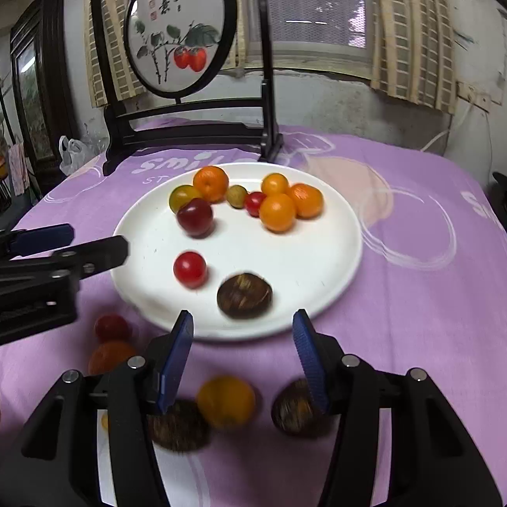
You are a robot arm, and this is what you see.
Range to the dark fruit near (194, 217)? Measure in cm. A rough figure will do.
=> 24 centimetres
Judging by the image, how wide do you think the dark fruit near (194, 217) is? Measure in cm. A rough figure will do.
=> 4 centimetres
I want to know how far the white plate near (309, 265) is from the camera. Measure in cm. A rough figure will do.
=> 22 centimetres
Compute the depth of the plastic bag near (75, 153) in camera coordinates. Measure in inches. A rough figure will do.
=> 34 inches
